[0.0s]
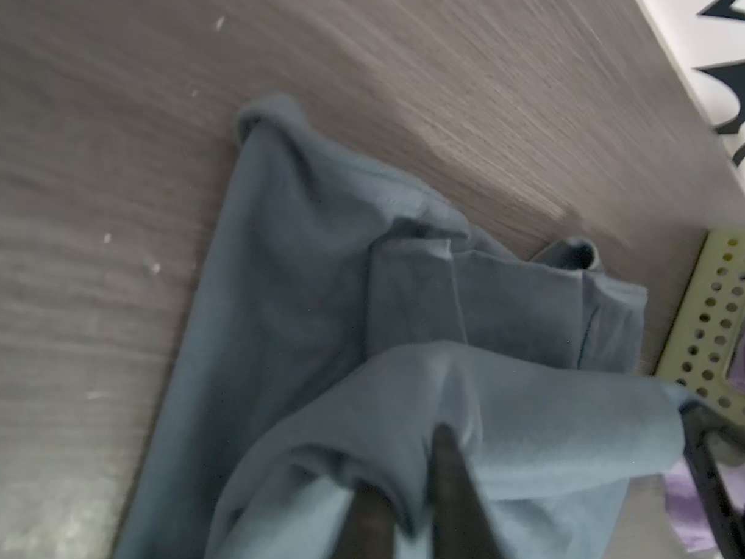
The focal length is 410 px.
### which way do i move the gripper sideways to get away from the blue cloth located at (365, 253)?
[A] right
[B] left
A

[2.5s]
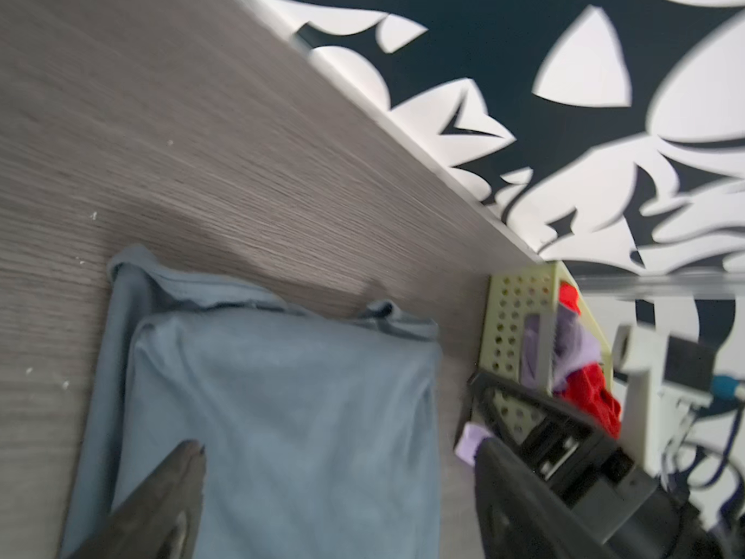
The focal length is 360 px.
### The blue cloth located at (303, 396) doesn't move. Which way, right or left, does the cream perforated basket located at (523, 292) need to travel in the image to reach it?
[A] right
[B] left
B

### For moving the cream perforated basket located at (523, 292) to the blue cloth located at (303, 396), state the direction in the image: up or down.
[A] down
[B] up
A

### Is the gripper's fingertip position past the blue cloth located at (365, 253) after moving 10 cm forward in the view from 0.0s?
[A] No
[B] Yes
B

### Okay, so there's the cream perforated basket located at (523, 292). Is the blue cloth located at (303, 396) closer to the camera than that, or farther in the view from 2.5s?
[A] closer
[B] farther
A

